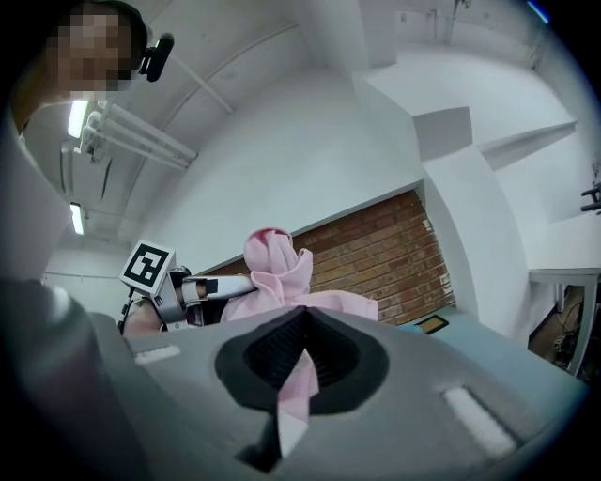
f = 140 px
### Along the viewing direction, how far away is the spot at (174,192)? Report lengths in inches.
56.1 inches

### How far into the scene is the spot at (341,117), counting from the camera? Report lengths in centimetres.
74.2 centimetres

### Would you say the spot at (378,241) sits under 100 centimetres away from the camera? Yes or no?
yes

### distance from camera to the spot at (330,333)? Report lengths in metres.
0.074 metres

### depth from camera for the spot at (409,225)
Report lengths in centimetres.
66.1 centimetres

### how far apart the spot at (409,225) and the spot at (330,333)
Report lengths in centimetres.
81.7 centimetres

